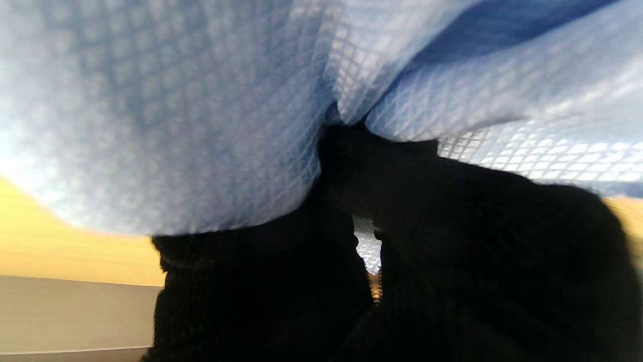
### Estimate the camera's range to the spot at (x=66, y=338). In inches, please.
17 in

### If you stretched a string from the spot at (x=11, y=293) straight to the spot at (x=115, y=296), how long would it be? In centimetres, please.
14 cm

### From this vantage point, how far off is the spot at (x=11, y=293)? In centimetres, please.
42 cm

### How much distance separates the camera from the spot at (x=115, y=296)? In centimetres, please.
48 cm

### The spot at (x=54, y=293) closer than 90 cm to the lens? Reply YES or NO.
YES

